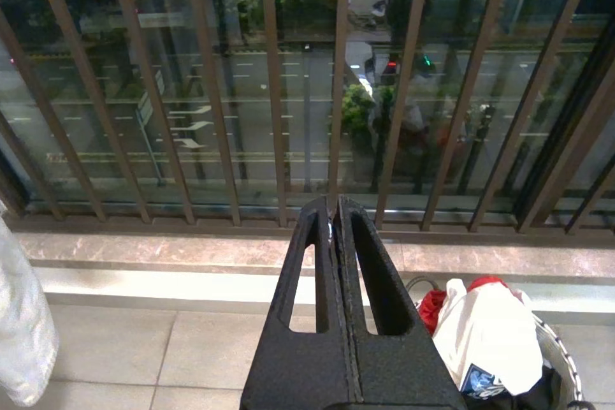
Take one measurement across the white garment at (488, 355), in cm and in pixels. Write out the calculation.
Actual size ≈ 20.6 cm
Edge pixels: (481, 285), (492, 395)
Size in the image = sqrt((492 - 481)^2 + (395 - 285)^2) = 111 px
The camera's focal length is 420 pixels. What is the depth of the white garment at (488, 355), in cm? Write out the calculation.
Distance from the camera = focal length * actual size / size in the image = 420 * 20.6 / 111 = 77.9 cm
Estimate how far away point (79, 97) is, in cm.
90.2
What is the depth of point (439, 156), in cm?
96.4
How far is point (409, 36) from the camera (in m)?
0.742
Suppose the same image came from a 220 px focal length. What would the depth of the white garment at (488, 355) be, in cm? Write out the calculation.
Distance from the camera = focal length * actual size / size in the image = 220 * 20.6 / 111 = 40.8 cm
